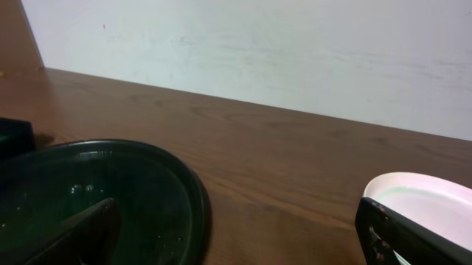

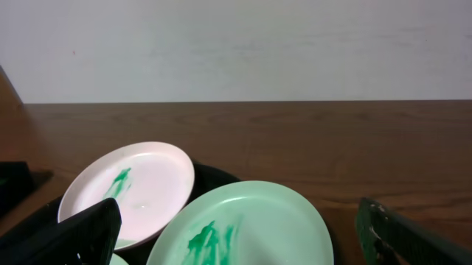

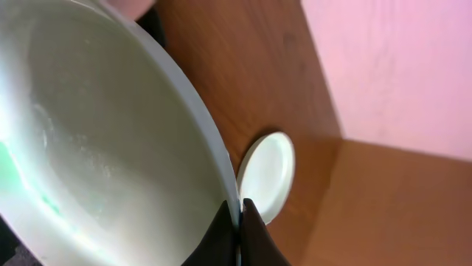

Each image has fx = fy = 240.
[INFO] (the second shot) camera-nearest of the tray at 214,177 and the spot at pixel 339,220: spot at pixel 339,220
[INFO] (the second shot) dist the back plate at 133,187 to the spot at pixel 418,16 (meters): 0.579
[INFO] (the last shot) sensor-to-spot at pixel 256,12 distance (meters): 0.379
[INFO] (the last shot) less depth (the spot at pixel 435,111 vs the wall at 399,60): wall at 399,60
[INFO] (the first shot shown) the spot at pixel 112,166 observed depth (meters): 0.375
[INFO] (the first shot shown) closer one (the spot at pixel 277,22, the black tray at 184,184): black tray at 184,184
